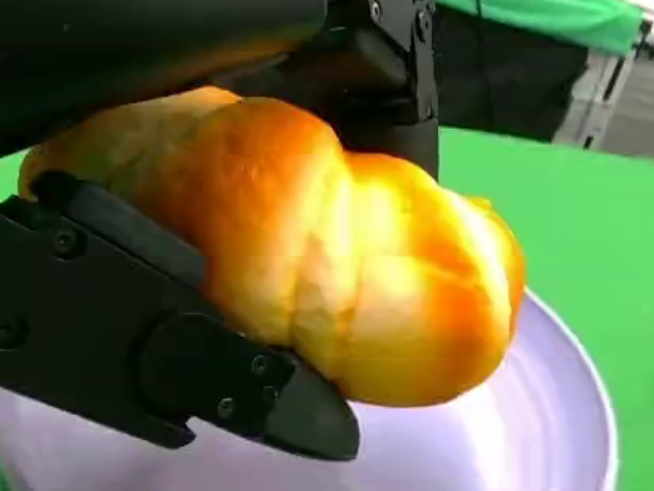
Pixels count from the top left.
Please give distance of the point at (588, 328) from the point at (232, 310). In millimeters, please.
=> 235 mm
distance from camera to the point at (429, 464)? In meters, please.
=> 0.20 m
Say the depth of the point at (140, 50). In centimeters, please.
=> 7 cm
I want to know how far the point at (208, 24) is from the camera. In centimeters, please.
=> 7 cm
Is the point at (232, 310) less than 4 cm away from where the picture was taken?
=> No
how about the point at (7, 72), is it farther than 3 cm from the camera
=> Yes
